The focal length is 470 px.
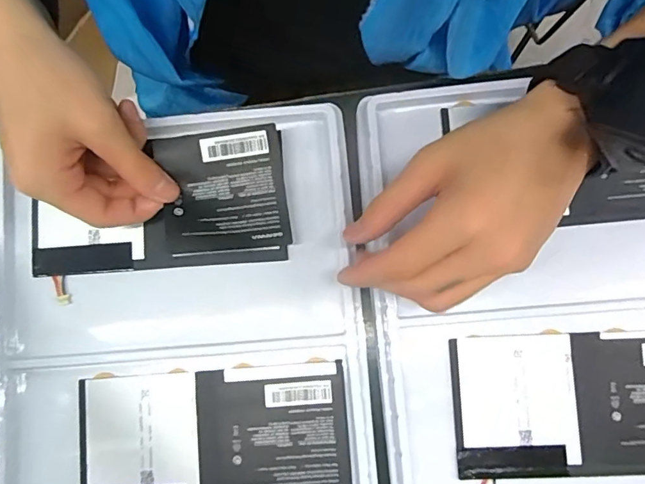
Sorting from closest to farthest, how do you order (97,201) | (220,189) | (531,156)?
1. (531,156)
2. (97,201)
3. (220,189)

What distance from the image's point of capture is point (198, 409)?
300 millimetres

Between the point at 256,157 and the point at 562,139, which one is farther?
the point at 256,157

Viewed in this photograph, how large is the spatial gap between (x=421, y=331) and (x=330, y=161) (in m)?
0.131

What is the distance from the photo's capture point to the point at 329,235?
0.318 meters

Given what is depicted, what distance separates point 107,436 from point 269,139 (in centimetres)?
22.1

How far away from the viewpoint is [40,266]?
1.042ft

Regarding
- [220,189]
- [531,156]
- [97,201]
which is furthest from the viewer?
[220,189]

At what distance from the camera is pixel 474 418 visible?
0.308 metres

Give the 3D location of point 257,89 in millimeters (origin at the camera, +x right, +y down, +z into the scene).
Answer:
(-57, -132, 418)

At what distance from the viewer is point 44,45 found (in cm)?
25.9

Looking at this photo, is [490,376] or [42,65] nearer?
[42,65]

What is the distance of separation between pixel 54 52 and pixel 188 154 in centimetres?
8.9

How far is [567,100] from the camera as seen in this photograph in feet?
0.807

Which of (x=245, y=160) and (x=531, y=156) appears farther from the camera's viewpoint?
(x=245, y=160)

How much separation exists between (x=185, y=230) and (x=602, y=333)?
0.284 metres

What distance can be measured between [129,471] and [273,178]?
21.3 cm

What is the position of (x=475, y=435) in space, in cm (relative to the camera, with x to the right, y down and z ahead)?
(10.0, 12.7, 30.6)

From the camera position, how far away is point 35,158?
0.824ft

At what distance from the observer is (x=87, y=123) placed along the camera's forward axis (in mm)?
264

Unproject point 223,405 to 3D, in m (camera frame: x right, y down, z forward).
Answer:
(-0.065, 0.107, 0.300)

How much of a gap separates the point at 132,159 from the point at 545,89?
232 mm

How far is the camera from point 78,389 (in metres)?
0.304
